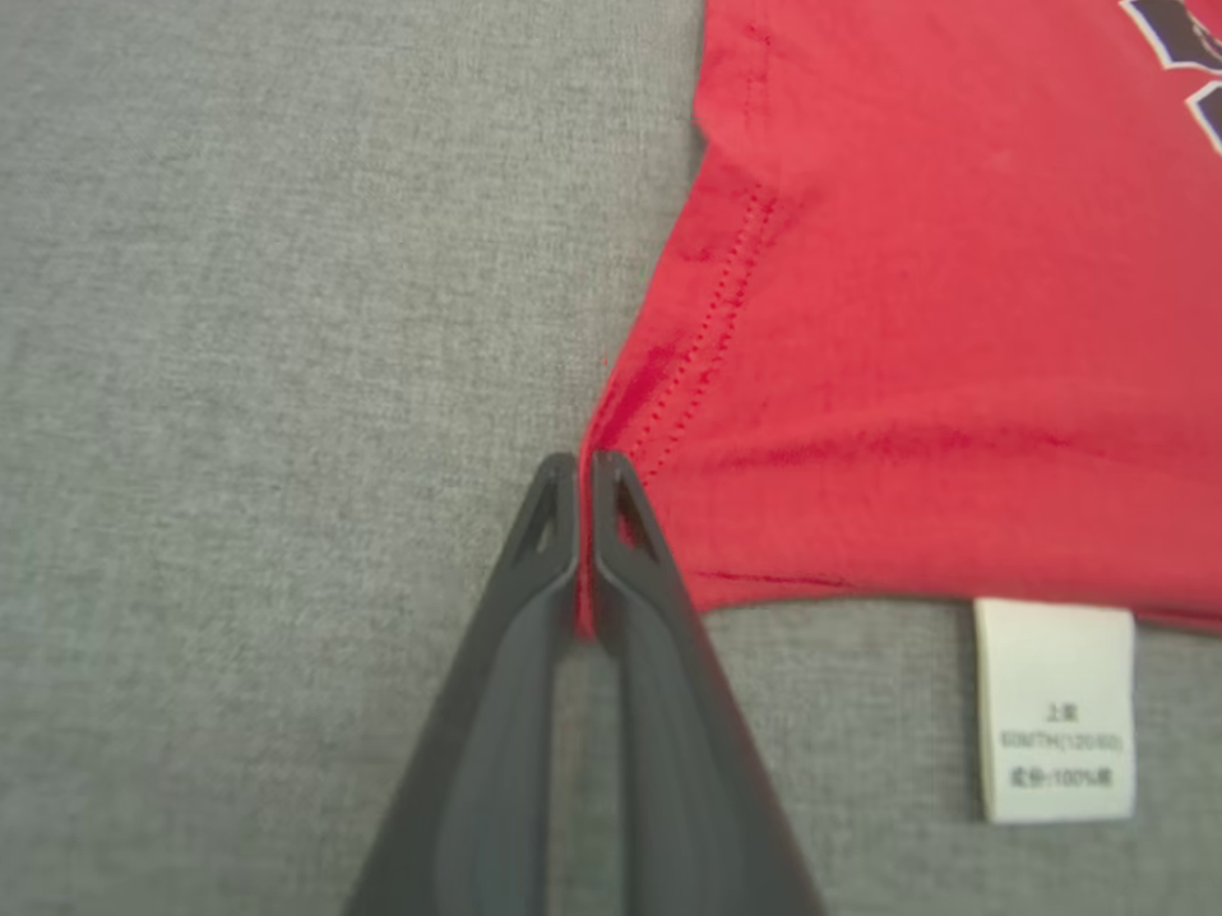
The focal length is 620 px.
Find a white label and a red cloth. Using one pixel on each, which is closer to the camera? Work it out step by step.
White label: at (1056, 646), depth: about 9.7 cm
Red cloth: at (1000, 369), depth: about 12.1 cm
Compare the depths: 9.7 < 12.1
Closer: white label
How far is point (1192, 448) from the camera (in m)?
0.12
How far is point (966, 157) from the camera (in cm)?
14.4
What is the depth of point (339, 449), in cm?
10.1
